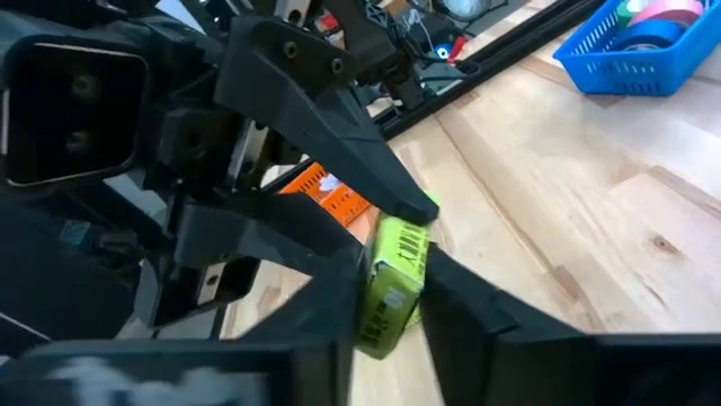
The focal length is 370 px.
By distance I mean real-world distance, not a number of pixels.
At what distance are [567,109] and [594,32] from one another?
0.282 feet

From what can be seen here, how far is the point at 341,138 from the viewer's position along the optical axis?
0.346ft

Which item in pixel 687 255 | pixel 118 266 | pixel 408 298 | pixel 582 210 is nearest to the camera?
pixel 408 298

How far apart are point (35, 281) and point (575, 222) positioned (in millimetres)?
741

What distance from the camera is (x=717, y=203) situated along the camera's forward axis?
0.248 m

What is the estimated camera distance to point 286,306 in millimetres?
68

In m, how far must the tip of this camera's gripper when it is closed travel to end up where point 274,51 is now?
0.074

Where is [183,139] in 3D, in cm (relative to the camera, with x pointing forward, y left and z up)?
(12.2, 5.8, 2.1)

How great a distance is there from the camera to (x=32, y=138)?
10.0 cm

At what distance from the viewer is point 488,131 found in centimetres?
45.5

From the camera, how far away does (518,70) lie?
0.513 metres

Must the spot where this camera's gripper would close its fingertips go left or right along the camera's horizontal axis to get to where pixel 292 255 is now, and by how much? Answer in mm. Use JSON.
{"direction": "left", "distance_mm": 33}

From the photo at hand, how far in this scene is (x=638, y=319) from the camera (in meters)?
0.227

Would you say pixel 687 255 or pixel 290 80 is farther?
pixel 687 255

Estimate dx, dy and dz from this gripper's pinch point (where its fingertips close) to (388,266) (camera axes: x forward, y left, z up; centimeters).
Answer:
(-2.7, 0.4, 0.4)

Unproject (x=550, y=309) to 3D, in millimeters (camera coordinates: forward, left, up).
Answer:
(261, -139, -77)

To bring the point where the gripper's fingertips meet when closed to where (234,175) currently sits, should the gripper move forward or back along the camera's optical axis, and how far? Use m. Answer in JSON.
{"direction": "forward", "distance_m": 0.035}

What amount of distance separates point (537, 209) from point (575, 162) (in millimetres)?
62

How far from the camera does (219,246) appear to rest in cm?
13.9

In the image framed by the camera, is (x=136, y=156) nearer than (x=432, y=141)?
Yes

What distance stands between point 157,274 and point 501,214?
0.298m

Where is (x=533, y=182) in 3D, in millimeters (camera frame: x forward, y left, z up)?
(355, -171, 19)

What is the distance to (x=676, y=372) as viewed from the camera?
0.119 feet

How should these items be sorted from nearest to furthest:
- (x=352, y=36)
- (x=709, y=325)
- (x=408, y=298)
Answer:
(x=408, y=298)
(x=709, y=325)
(x=352, y=36)

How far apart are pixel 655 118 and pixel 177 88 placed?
15.25 inches

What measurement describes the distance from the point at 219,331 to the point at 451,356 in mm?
465
